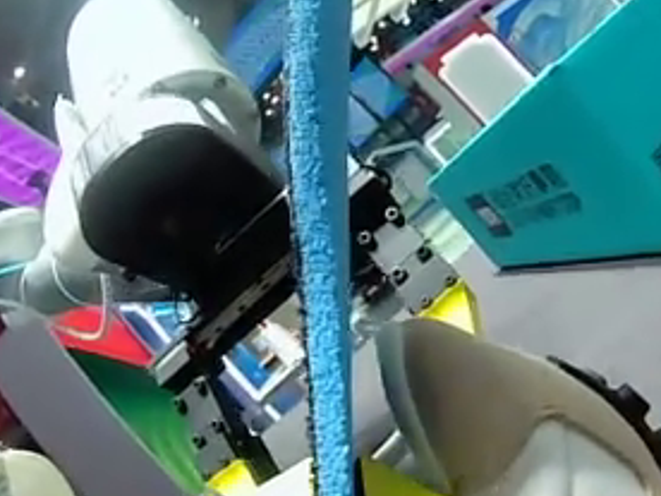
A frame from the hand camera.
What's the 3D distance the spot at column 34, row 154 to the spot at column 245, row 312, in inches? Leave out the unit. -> 315.9
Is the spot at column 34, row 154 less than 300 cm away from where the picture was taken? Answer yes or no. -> no
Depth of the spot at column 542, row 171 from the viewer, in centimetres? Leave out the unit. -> 35.4
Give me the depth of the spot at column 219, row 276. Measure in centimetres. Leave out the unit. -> 21.9
